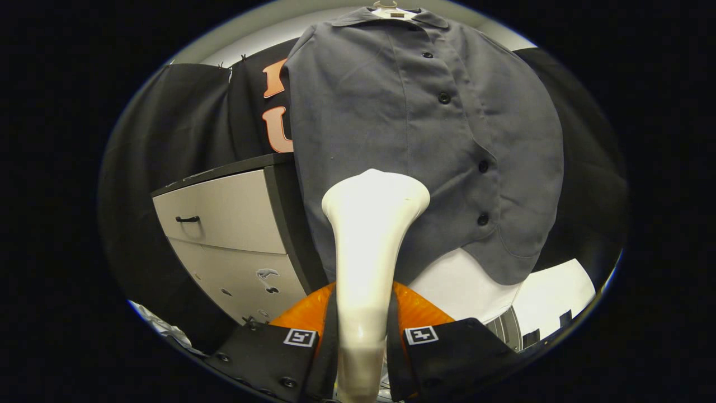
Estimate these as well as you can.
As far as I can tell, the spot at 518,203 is 20 cm from the camera.
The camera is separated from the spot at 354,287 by 11 cm.
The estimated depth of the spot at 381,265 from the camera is 12 cm.
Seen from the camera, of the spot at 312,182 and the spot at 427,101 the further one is the spot at 312,182.
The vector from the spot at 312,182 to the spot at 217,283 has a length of 54 cm.
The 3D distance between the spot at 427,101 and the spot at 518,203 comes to 21 cm.
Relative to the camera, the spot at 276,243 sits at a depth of 28 cm.
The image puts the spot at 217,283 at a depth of 40 cm.
